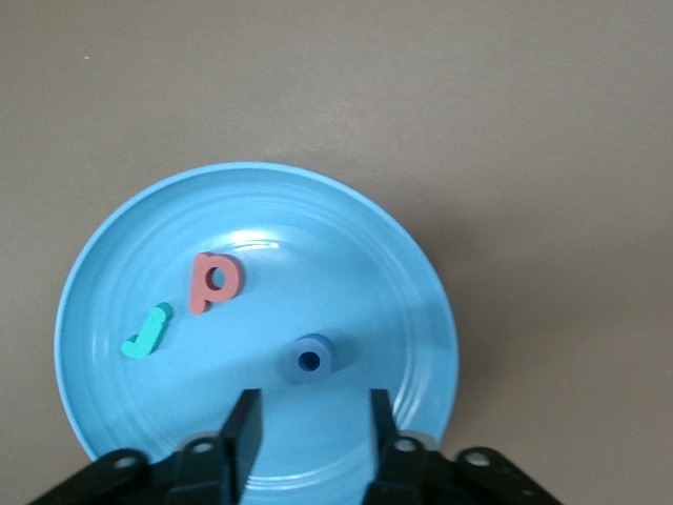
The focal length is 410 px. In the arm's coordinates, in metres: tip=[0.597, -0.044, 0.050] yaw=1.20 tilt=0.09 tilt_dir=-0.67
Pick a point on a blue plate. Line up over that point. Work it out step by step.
Blue plate: at (332, 268)
Going straight down, the gripper lands at: (320, 370)
Error right in the picture ≈ 0.006 m
Error up in the picture ≈ 0.047 m
Picture right, in the arm's axes = (cos(yaw), sin(yaw)) = (cos(1.20), sin(1.20)) = (0.362, 0.932)
Picture up, in the arm's axes = (-sin(yaw), cos(yaw)) = (-0.932, 0.362)
Move = error right × picture right + error up × picture up = 0.006 × (0.362, 0.932) + 0.047 × (-0.932, 0.362) = (-0.042, 0.023) m
New position = tip + move = (0.597, -0.044) + (-0.042, 0.023) = (0.555, -0.021) m
Length of the move = √((-0.042)² + 0.023²) = 0.048 m
Lined up before the move (within 0.02 m)? 0.048 ≥ 0.02, so no
